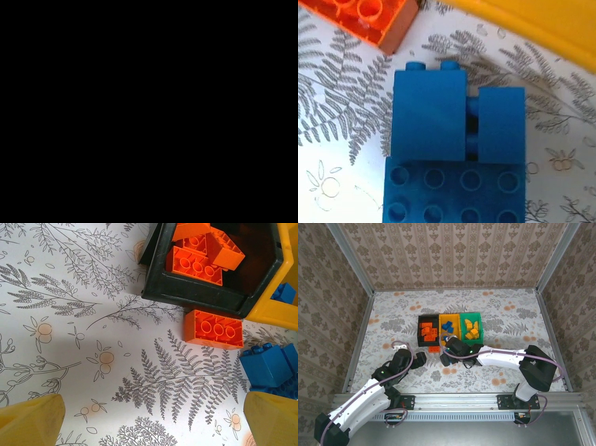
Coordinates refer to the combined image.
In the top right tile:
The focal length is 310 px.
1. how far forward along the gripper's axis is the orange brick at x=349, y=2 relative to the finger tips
Depth-wise, along the approach, the orange brick at x=349, y=2 lies in front of the fingers by 92 millimetres.
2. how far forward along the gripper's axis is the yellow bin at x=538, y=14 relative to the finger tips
Depth-wise, along the approach, the yellow bin at x=538, y=14 lies in front of the fingers by 57 millimetres.
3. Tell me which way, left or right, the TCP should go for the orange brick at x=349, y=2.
The orange brick at x=349, y=2 lies to the gripper's left.
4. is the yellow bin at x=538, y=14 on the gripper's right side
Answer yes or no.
yes
